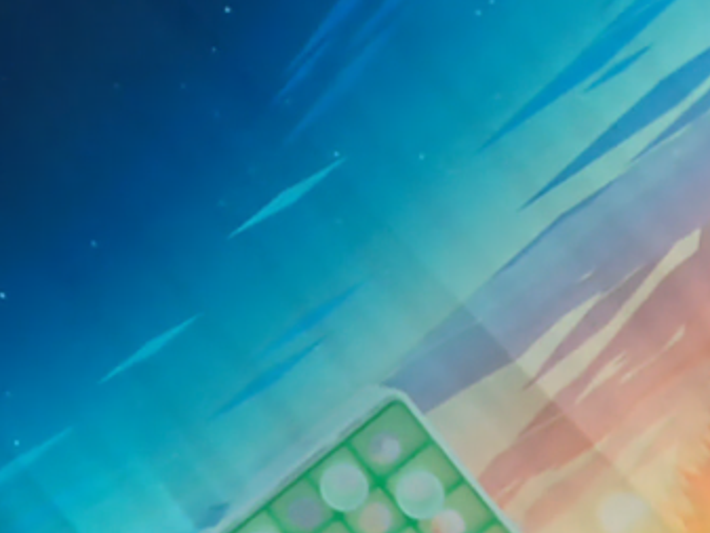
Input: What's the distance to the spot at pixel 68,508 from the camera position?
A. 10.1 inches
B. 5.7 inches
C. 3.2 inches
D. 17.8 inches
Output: D.
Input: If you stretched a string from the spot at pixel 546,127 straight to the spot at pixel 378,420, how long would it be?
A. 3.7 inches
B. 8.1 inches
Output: B.
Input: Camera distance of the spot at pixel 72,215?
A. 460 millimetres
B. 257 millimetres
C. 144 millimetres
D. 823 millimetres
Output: A.
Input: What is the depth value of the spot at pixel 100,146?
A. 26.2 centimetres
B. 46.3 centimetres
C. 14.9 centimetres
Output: B.
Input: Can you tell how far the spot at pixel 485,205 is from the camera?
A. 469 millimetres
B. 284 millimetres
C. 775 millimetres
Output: A.
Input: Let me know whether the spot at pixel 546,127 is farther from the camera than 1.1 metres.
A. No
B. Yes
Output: A.
